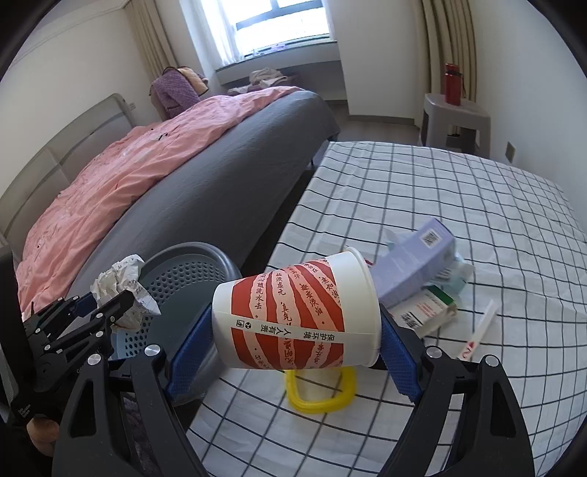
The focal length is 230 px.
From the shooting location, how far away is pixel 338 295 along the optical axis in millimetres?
97

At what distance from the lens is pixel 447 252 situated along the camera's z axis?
166mm

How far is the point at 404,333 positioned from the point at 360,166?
0.405 m

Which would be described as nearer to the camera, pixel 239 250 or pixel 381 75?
pixel 239 250

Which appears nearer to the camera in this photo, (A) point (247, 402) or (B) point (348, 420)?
(B) point (348, 420)

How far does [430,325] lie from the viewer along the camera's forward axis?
6.98 inches

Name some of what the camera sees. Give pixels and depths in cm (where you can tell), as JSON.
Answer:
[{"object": "yellow ring", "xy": [321, 391]}, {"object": "crushed carton", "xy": [426, 310], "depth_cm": 18.0}, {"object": "bin", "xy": [183, 272], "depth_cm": 38.5}, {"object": "red bottle", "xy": [453, 88], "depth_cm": 56.2}, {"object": "lilac box", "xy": [415, 257], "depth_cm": 17.2}, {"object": "red-and-white paper cup", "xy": [297, 312], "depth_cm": 9.7}]

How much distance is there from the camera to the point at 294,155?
808mm

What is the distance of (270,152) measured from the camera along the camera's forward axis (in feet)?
2.244

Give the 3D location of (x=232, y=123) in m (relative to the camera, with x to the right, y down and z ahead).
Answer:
(-0.207, -0.413, 0.663)

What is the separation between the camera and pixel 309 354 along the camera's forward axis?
9.6 cm

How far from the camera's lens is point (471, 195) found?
12.15 inches

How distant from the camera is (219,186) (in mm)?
533

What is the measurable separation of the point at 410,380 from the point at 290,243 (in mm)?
263

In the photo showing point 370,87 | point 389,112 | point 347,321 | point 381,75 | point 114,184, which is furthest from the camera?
point 389,112

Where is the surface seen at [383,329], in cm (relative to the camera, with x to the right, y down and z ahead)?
(4.0, 3.8, 9.1)

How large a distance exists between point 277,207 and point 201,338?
27.86 inches

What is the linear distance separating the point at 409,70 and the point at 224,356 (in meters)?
1.953
